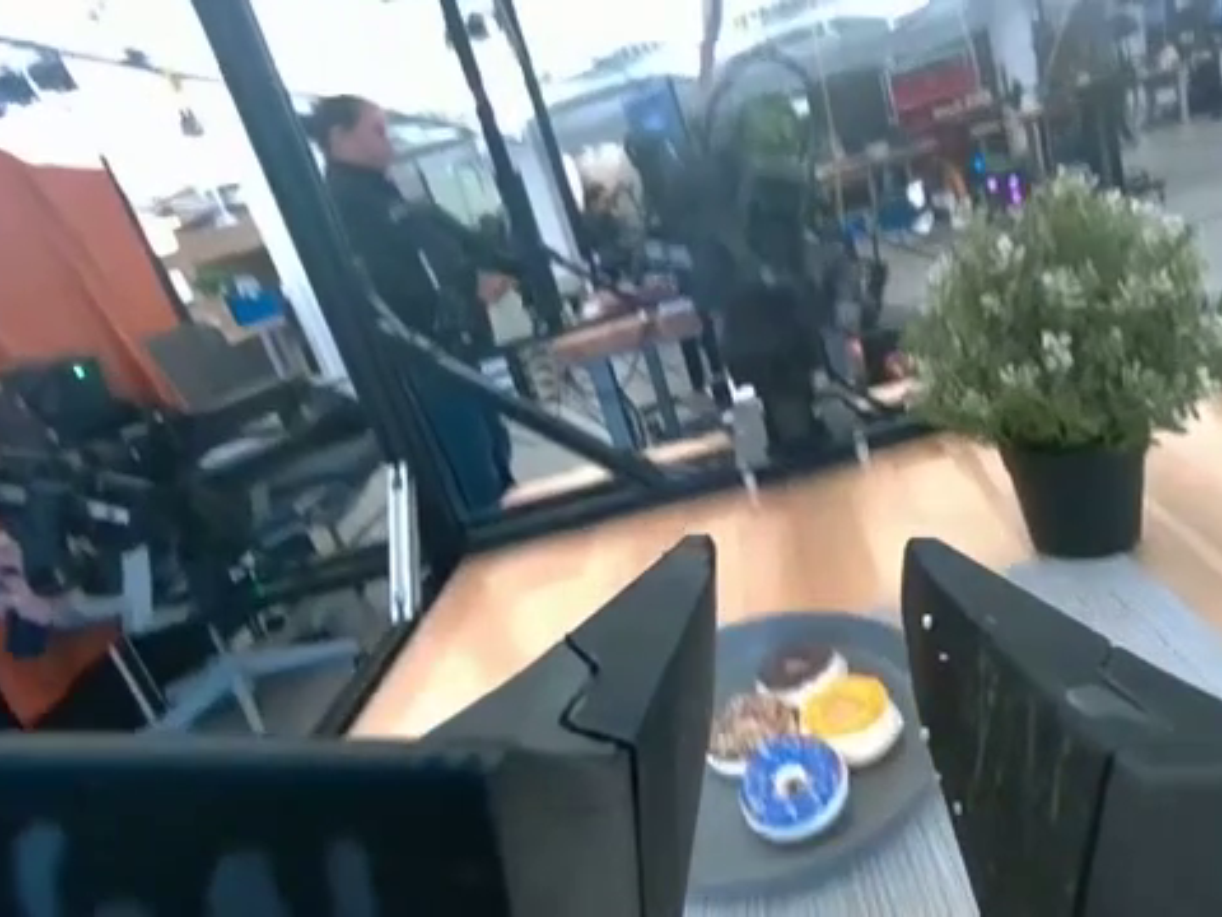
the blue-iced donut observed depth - 37.2 centimeters
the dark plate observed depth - 34.9 centimeters
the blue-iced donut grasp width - 4.9 centimeters
